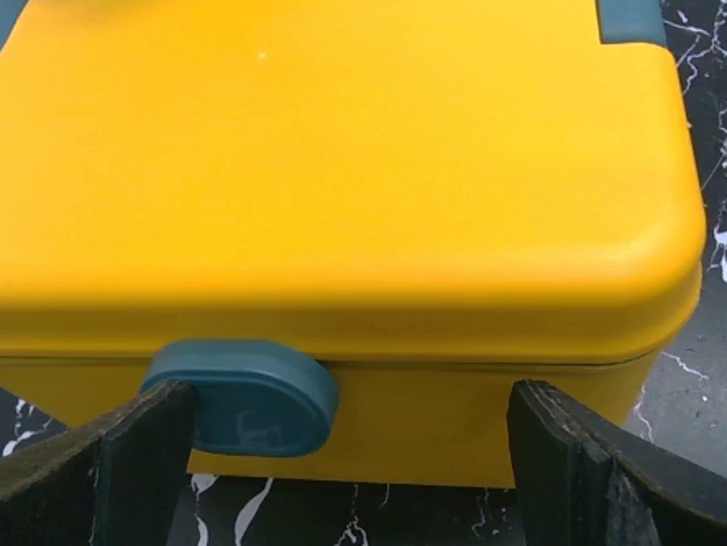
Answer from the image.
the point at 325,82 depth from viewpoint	166 millimetres.
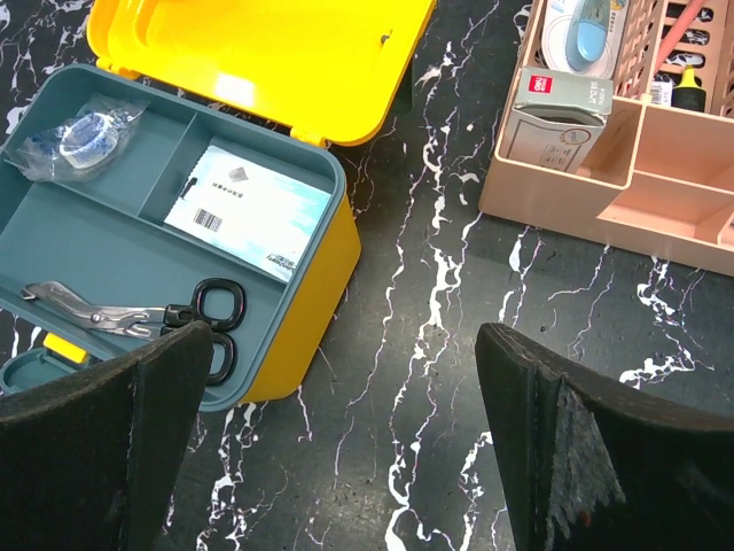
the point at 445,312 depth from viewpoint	356 millimetres.
